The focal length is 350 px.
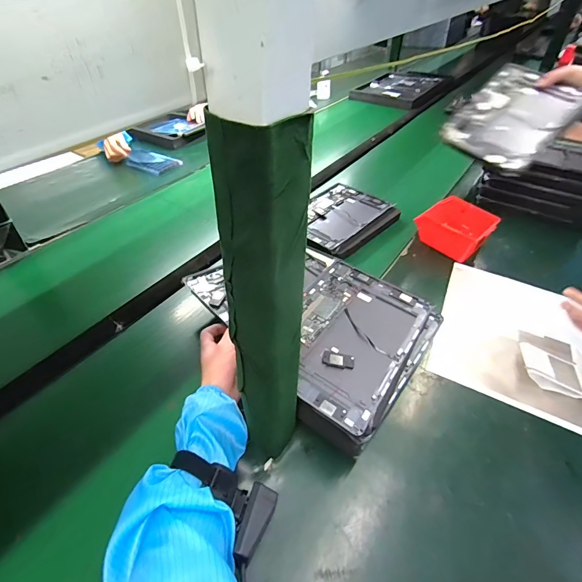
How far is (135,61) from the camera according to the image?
143mm

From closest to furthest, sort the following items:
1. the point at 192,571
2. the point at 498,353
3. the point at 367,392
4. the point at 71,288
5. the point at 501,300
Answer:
1. the point at 192,571
2. the point at 367,392
3. the point at 498,353
4. the point at 501,300
5. the point at 71,288

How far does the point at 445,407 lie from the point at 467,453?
6.3cm

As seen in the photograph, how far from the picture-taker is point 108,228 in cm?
81.6

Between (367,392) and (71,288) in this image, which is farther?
(71,288)

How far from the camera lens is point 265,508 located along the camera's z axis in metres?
0.377

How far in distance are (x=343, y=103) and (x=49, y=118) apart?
1.758 m

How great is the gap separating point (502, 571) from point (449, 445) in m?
0.132

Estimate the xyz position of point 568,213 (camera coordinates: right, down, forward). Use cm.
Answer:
(66.7, -18.7, 89.0)

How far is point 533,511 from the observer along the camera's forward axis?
0.452m

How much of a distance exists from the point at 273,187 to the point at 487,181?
2.980 ft

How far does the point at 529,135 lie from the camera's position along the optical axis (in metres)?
0.718

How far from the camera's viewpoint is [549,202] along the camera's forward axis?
888 millimetres

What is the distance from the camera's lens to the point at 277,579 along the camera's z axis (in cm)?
37.2

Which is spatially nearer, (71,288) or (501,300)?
(501,300)

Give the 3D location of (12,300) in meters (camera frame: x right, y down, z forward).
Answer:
(-0.581, 0.019, 0.707)

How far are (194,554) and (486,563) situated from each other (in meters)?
0.327

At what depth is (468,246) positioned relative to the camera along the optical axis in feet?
2.398

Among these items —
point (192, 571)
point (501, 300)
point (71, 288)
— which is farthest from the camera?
point (71, 288)

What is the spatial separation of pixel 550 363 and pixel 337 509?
40.0cm

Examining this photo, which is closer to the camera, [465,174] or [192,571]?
[192,571]

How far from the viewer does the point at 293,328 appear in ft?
0.996

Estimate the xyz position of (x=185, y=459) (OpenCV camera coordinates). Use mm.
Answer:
(-112, 179, 372)
